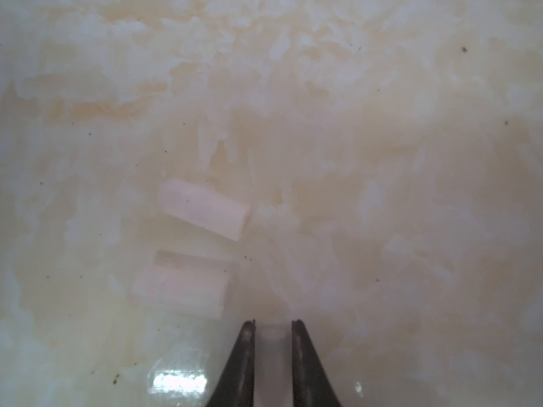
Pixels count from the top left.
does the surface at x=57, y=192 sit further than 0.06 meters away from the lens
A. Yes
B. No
A. Yes
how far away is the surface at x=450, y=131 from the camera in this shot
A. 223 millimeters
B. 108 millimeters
B. 108 millimeters
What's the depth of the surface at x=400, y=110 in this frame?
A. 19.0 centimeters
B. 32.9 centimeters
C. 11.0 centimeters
C. 11.0 centimeters
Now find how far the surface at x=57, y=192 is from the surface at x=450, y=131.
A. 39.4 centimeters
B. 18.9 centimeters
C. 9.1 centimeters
B. 18.9 centimeters
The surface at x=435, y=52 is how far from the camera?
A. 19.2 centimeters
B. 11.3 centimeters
B. 11.3 centimeters
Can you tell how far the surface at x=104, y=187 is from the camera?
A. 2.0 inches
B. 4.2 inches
B. 4.2 inches
